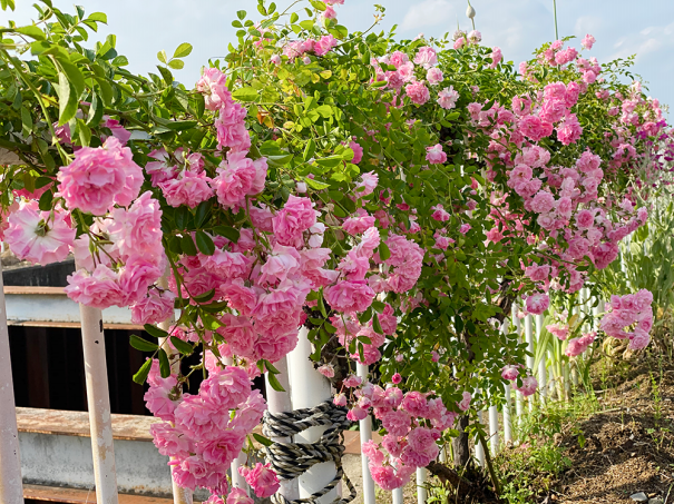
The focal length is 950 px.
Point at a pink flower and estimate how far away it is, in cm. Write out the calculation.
Location: (100, 178)
Edge pixels: (59, 193), (137, 165)
Span in the image = √((137 − 59)² + (193 − 165)²) = 83 px
Real span ≈ 4.4 cm
Depth = focal length × real span ÷ span in the image = 950 × 4.4 ÷ 83 = 50.4 cm
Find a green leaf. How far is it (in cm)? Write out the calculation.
Location: (66, 99)
Edge pixels: (62, 72), (67, 121)
Span in the image = √((67 − 62)² + (121 − 72)²) = 49 px
Real span ≈ 2.6 cm
Depth = focal length × real span ÷ span in the image = 950 × 2.6 ÷ 49 = 50.4 cm
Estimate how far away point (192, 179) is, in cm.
58.2
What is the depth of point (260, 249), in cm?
60.7
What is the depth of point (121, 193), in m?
0.513
